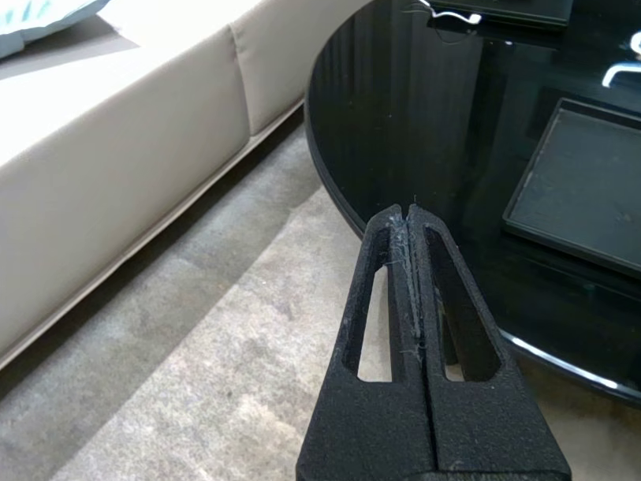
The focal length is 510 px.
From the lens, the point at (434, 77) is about 714 mm away.
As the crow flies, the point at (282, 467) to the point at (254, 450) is 55 mm.
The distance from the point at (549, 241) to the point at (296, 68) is 855 mm.
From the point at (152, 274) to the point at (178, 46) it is 456 mm.
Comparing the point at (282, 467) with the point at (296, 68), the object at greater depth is the point at (296, 68).
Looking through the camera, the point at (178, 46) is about 874 mm away.
